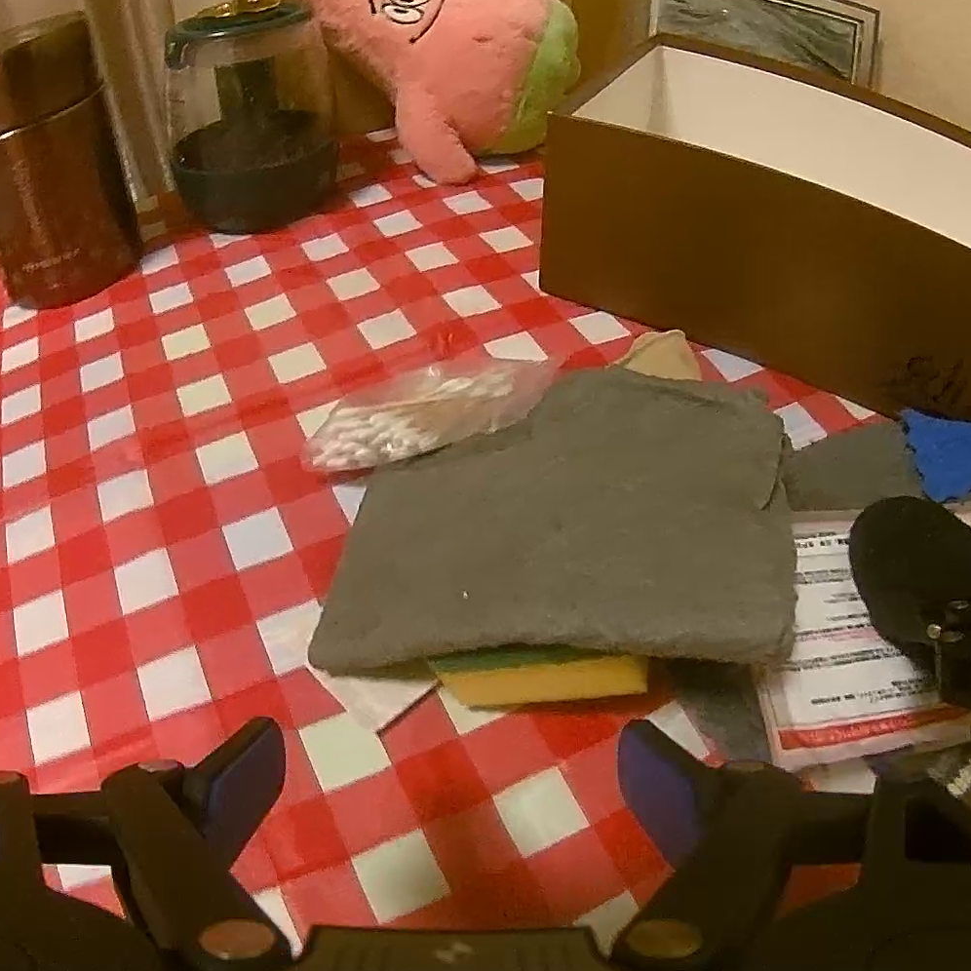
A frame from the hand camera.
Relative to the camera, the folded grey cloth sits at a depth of 22.2 centimeters.
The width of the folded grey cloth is 15.6 centimeters.
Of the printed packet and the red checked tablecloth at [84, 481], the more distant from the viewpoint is the red checked tablecloth.
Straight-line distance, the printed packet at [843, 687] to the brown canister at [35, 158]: 50.2 centimeters.
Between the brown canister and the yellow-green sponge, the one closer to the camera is the yellow-green sponge.
